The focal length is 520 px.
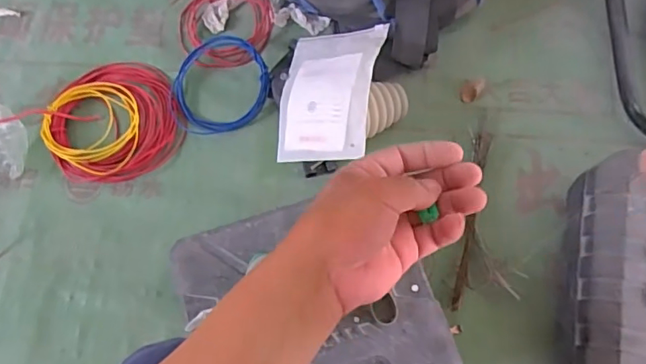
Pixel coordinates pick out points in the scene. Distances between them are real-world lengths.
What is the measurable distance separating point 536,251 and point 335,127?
31.0cm

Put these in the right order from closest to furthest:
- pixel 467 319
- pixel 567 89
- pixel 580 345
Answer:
pixel 580 345, pixel 467 319, pixel 567 89

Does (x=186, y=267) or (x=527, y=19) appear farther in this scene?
(x=527, y=19)

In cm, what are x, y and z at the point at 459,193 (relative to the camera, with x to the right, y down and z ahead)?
(9.1, 0.8, 36.1)

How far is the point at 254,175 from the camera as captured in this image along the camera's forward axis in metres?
0.742

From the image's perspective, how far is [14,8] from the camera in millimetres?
805

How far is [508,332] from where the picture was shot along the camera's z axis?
2.248 feet

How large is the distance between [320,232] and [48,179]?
0.582 metres

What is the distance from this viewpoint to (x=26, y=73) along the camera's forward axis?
2.526ft

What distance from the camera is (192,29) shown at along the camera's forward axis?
2.628ft

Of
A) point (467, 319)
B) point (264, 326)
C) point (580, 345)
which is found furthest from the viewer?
point (467, 319)

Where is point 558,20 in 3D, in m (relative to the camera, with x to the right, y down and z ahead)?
(0.344, -0.237, 0.815)

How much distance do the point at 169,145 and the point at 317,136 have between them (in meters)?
0.221

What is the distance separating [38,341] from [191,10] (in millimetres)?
538

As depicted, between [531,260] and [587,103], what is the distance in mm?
247

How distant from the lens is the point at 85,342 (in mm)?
665

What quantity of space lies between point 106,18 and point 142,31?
0.065m

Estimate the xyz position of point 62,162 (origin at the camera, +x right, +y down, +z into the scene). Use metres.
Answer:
(-0.376, -0.029, 0.716)

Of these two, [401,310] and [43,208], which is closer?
[401,310]

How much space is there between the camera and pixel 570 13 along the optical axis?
32.20 inches

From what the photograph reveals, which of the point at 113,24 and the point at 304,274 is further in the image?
the point at 113,24

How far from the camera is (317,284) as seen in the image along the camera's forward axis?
0.305 metres

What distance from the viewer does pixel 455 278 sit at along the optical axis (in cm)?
68.9
